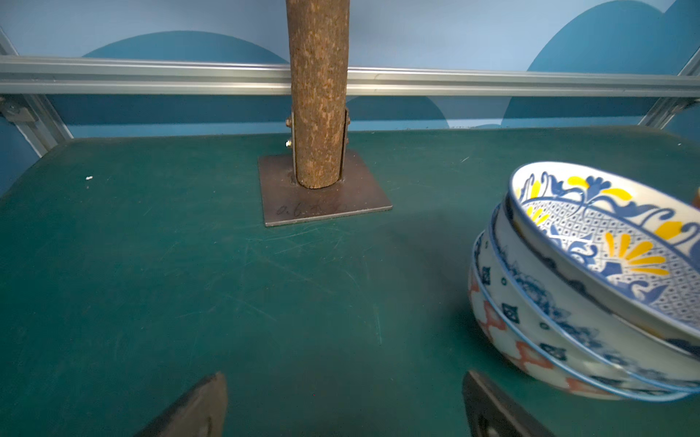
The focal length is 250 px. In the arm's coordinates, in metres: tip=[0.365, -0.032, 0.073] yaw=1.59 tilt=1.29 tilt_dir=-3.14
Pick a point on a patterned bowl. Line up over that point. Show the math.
Patterned bowl: at (616, 235)
Spot straight below the gripper: (339, 418)
Offset right in the picture ≈ 0.162 m
Offset up in the picture ≈ 0.072 m
Picture right, in the arm's axes = (cos(yaw), sin(yaw)) = (cos(1.59), sin(1.59)) = (-0.019, 1.000)
Picture up, in the arm's axes = (-sin(yaw), cos(yaw)) = (-1.000, -0.019)
Move = offset right * picture right + offset up * picture up = 0.162 * (-0.019, 1.000) + 0.072 * (-1.000, -0.019) = (-0.075, 0.161) m
New position = tip + move = (0.365, -0.032) + (-0.075, 0.161) = (0.290, 0.129) m
Distance to move = sqrt((-0.075)^2 + 0.161^2) = 0.178 m
Lined up already (within 0.02 m)? 0.178 >= 0.02, so no
